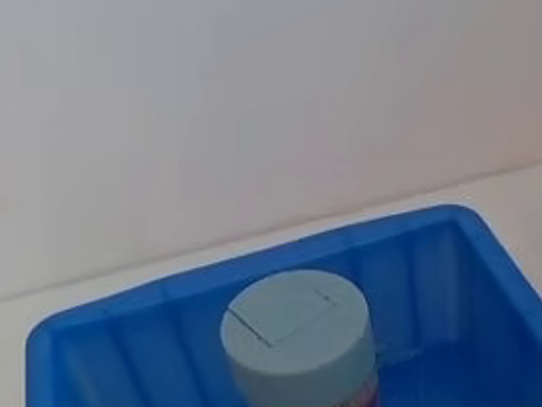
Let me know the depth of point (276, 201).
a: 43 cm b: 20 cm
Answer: a
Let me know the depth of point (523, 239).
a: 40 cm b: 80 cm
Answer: a
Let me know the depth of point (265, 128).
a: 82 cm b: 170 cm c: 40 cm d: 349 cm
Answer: c
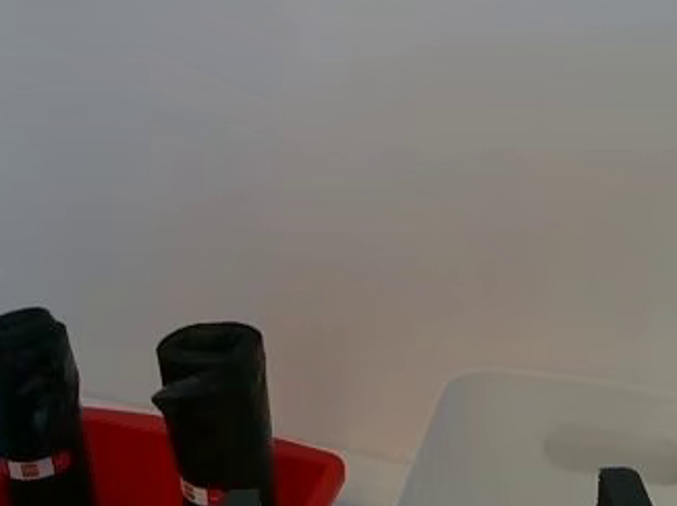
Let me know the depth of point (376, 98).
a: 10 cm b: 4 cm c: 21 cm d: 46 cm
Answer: d
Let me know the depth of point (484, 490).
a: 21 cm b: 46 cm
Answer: b
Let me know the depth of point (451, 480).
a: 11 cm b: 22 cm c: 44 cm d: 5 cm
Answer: c
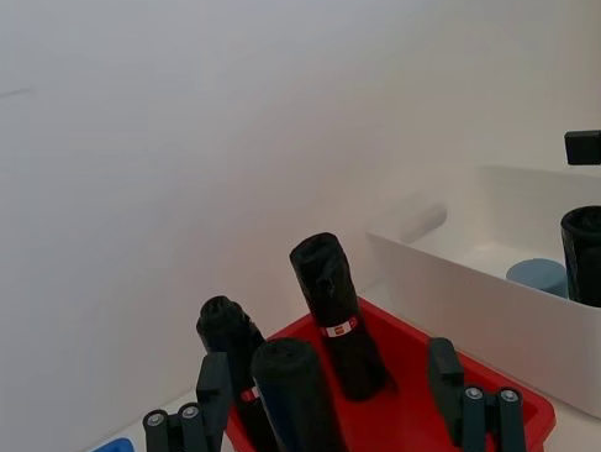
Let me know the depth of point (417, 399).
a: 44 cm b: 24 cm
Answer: a
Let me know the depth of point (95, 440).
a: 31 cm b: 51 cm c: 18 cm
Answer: b
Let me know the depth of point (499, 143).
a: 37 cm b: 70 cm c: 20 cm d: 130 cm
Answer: b
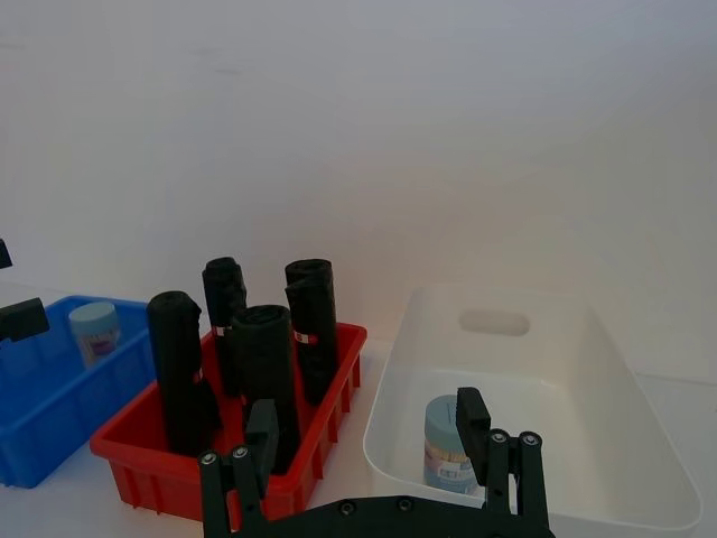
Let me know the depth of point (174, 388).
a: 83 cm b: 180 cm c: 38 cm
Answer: c
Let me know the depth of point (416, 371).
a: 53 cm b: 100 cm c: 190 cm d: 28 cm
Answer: a
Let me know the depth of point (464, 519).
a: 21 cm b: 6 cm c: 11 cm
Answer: c
